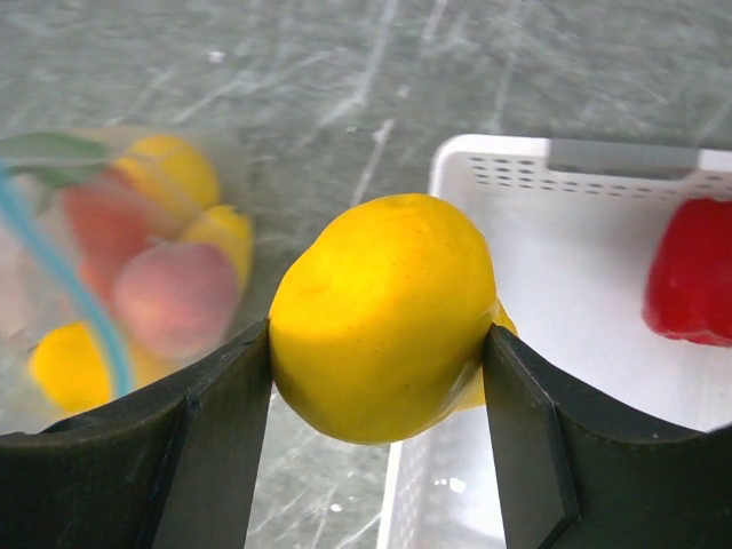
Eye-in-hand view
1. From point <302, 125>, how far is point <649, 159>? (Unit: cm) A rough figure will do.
~27cm.
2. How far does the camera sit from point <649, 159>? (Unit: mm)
~260mm.
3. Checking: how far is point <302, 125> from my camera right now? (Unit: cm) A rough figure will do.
~42cm.
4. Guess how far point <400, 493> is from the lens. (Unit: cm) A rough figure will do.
~31cm.
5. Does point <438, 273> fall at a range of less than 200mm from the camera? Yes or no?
Yes.
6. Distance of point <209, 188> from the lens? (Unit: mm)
~397mm.
